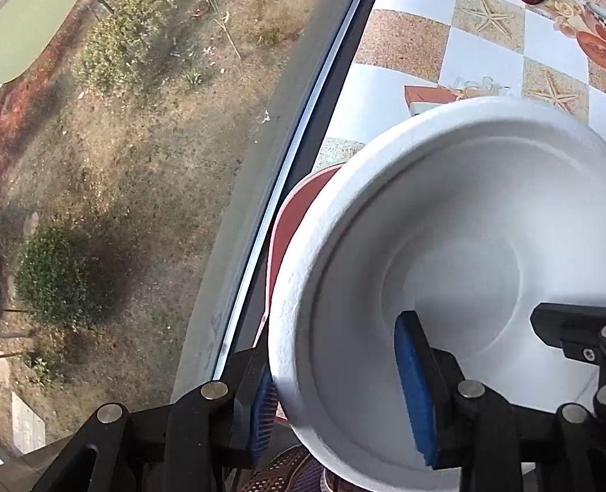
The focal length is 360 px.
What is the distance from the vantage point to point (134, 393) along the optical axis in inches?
43.75

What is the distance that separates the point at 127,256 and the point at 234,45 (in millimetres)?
888

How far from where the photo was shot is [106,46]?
51.80 inches

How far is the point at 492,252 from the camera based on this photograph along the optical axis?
117 millimetres

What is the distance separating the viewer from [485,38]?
0.22 meters

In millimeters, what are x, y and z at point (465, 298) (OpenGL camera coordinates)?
(59, -20, -121)

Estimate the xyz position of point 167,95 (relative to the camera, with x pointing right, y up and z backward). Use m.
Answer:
(-0.536, 0.570, -1.227)

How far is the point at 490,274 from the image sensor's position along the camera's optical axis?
0.388 ft

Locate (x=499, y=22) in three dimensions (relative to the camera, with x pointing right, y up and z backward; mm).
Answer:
(159, 185, -220)

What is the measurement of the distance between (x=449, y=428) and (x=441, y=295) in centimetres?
6.3

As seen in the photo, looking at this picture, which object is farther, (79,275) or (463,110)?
(79,275)

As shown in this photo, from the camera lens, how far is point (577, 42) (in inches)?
8.19

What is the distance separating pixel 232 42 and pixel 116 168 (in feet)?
2.17

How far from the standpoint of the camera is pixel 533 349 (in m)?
0.11

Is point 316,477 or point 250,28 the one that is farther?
point 250,28

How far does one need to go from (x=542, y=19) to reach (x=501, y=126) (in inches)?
10.47

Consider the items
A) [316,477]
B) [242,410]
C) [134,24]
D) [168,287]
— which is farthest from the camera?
[134,24]

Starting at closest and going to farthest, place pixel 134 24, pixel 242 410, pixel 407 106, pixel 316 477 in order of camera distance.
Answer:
pixel 242 410 → pixel 407 106 → pixel 316 477 → pixel 134 24

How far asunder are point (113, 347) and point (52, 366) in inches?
15.33

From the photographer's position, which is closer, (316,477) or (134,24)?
(316,477)

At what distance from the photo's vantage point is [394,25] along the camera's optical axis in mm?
228

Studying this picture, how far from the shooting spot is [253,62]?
1.21 metres

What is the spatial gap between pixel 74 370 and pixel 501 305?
150.4 cm
